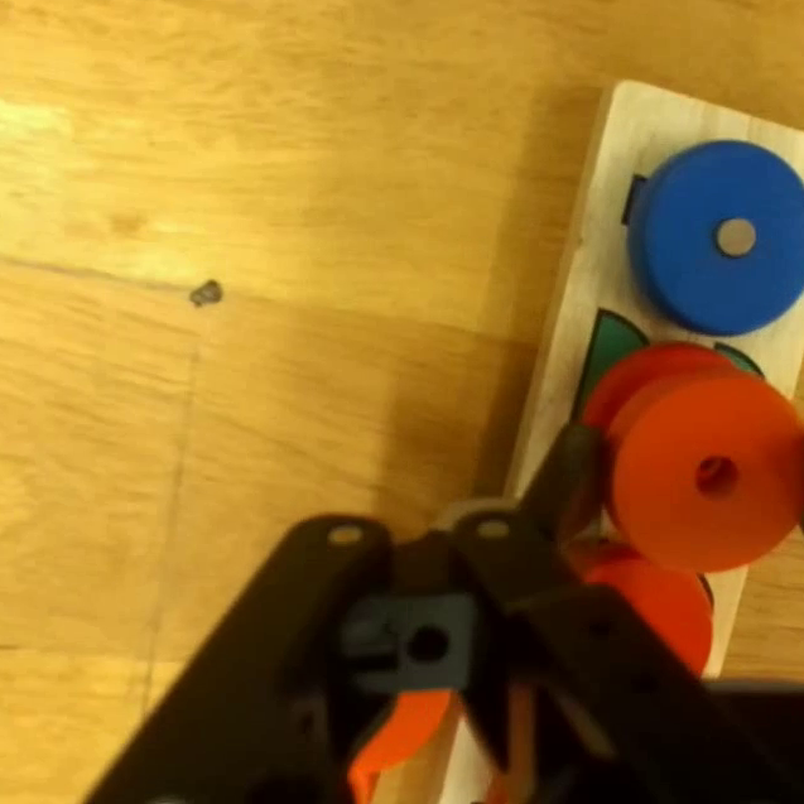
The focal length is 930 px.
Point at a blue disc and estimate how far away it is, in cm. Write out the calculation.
Position in the image: (722, 290)
Endpoints: (723, 141), (723, 335)
Apparent span = 335 - 141 = 194 px
Physical span ≈ 3.7 cm
Distance from the camera = focal length · physical span / apparent span = 930 · 3.7 / 194 = 17.7 cm
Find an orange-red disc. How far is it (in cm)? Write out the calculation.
Position in the image: (665, 593)
Endpoints: (601, 544), (711, 637)
Apparent span = √((711 - 601)² + (637 - 544)²) = 144 px
Physical span ≈ 3.0 cm
Distance from the camera = focal length · physical span / apparent span = 930 · 3.0 / 144 = 19.4 cm
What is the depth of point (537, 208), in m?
0.192
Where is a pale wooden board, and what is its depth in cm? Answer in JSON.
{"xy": [655, 120], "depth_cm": 18.2}
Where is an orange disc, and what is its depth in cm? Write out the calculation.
Position in the image: (711, 439)
Endpoints: (709, 371), (709, 572)
Apparent span = 572 - 371 = 201 px
Physical span ≈ 3.5 cm
Distance from the camera = focal length · physical span / apparent span = 930 · 3.5 / 201 = 16.2 cm
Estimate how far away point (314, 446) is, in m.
0.188
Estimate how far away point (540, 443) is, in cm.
18.6
